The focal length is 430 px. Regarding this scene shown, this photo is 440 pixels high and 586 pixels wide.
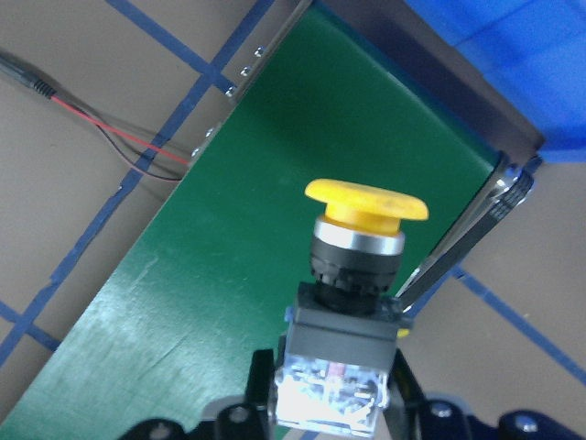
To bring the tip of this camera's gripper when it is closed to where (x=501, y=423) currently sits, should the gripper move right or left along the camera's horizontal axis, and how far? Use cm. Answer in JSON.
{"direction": "right", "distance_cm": 3.9}

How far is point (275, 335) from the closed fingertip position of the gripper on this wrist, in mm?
110

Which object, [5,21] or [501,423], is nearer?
[501,423]

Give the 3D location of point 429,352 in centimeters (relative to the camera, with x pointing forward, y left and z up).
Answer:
(35.3, -11.2, -11.0)

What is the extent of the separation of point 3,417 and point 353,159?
0.34m

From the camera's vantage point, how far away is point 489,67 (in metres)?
0.30

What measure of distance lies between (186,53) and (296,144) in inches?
4.81

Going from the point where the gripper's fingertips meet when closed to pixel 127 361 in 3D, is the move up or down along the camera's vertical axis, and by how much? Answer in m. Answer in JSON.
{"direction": "down", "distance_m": 0.030}

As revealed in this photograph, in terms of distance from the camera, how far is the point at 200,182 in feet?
0.83

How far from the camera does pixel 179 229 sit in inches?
10.07

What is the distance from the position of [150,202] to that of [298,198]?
0.13 meters

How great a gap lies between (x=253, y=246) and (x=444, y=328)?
0.19 metres

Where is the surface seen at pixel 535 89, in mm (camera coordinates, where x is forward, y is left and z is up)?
(285, -161, 88)

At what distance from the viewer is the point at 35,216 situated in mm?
316

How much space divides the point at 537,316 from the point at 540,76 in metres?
0.20

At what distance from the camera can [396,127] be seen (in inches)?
10.09

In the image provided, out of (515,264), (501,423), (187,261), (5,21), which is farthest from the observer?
(515,264)

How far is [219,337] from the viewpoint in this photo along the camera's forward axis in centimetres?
26.5

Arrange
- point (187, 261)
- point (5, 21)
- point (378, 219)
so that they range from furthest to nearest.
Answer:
point (5, 21) → point (187, 261) → point (378, 219)

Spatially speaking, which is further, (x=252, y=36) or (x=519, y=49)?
(x=252, y=36)

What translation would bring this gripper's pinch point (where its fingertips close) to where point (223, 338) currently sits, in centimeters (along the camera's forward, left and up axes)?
(10.5, 5.6, -1.6)

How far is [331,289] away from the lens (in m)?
0.14

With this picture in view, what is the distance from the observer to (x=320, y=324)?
131 mm

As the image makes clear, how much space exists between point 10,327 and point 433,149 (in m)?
0.33

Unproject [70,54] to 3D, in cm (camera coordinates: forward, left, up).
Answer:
(30.3, 16.0, 11.8)

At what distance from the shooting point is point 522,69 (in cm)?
27.7

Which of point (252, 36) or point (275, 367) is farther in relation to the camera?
point (252, 36)
